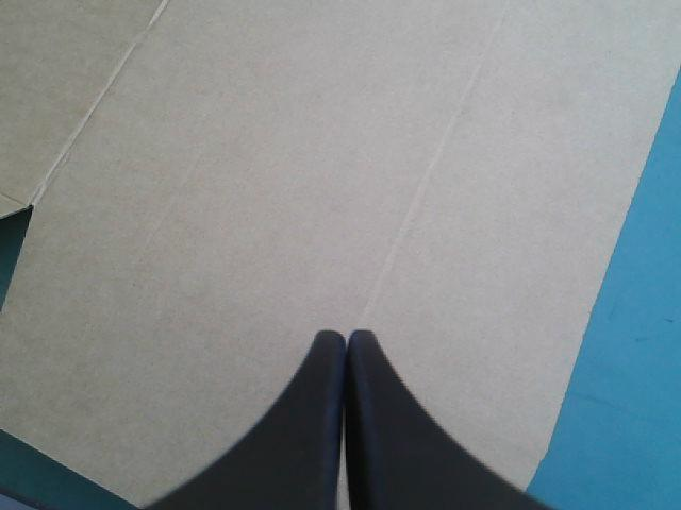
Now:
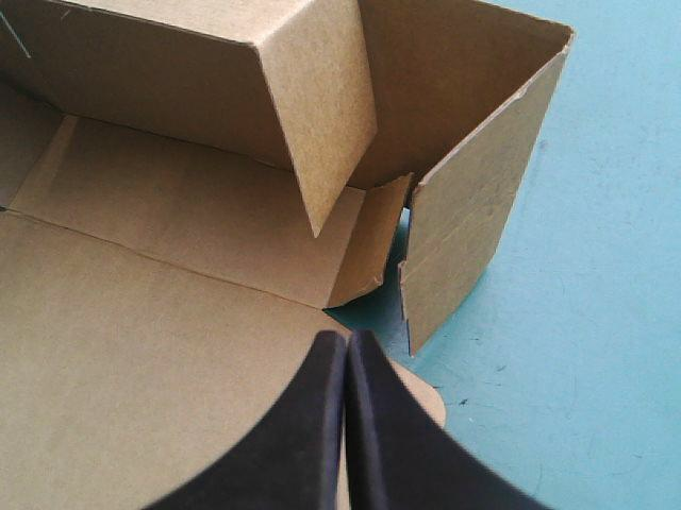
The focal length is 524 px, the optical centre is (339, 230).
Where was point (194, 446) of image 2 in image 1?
[130, 302]
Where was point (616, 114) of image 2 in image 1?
out of view
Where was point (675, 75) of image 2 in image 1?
out of view
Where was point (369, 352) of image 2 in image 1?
on the gripper
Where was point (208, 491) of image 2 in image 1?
on the gripper
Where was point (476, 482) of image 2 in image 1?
on the gripper
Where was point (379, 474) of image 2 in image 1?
on the gripper
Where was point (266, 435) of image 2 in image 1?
on the gripper
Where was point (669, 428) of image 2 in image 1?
out of view
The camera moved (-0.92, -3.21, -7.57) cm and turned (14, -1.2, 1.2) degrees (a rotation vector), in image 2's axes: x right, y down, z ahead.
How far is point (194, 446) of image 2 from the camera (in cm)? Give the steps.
In image 1: (130, 302)
Lens distortion: small
Without the rotation = (130, 302) rotated by (-14, 1.2, -1.2) degrees = (132, 443)
Parallax in x = 132 - 194 = -62 px
Pixels from centre = 132 - 339 = -207 px
Depth = (focal length × move right - pixels from centre × move ahead) / parallax = (524 × (-0.92) - (-207) × (-7.57)) / (-62) = (-482.08 - 1566.99) / (-62) = -2049.07 / (-62) = 33.0 cm
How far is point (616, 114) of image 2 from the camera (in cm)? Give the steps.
In image 1: out of view, so can't triangulate
Depth ≈ 43.1 cm
